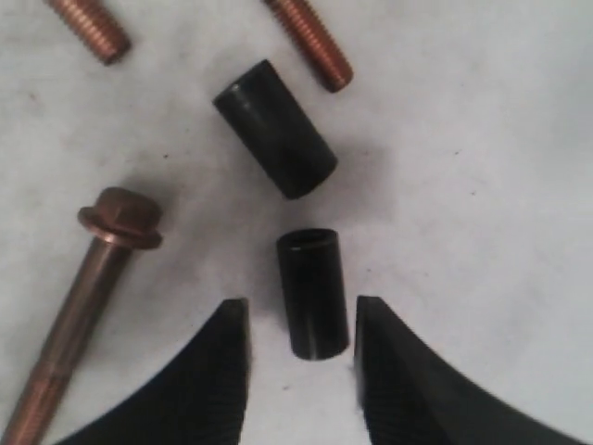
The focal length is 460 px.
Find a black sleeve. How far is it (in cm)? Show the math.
Location: (313, 295)
Edges: (305, 229), (322, 360)
Size in the image = √((322 − 305)² + (360 − 229)²) = 132 px
Real size ≈ 3.8 cm
Depth = focal length × real size ÷ size in the image = 460 × 3.8 ÷ 132 = 13.2 cm
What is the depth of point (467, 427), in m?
0.06
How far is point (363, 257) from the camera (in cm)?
15.3
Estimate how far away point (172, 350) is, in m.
0.14
